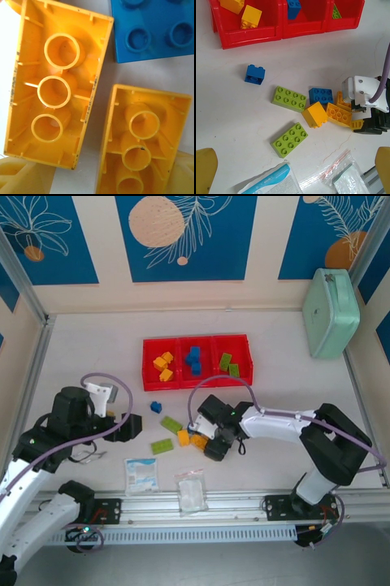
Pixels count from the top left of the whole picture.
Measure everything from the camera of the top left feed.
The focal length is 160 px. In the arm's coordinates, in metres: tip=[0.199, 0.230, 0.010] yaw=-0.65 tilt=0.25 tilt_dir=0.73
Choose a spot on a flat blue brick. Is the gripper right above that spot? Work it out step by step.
Flat blue brick: at (155, 28)
Going straight down, the gripper lands at: (106, 153)
Offset right in the picture ≈ 0.017 m
Offset up in the picture ≈ 0.065 m
Picture right, in the arm's axes = (cos(yaw), sin(yaw)) = (cos(-0.65), sin(-0.65)) = (0.796, -0.605)
Picture up, in the arm's axes = (-sin(yaw), cos(yaw)) = (0.605, 0.796)
Move = offset right × picture right + offset up × picture up = 0.017 × (0.796, -0.605) + 0.065 × (0.605, 0.796) = (0.053, 0.041) m
Target = tip + move = (0.199, 0.230) + (0.053, 0.041) = (0.252, 0.271) m
Distance to move = √(0.053² + 0.041²) = 0.067 m
Lined up (within 0.02 m)? 0.067 ≥ 0.02, so no
